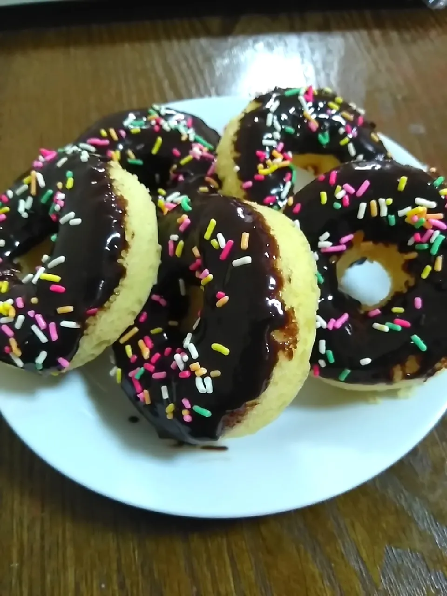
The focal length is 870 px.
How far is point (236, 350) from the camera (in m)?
0.290
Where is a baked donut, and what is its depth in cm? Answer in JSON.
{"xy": [227, 325], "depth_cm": 29.2}
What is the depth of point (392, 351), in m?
0.314
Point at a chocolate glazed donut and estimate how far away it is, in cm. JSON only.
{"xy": [154, 144], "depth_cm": 36.5}
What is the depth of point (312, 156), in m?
0.365
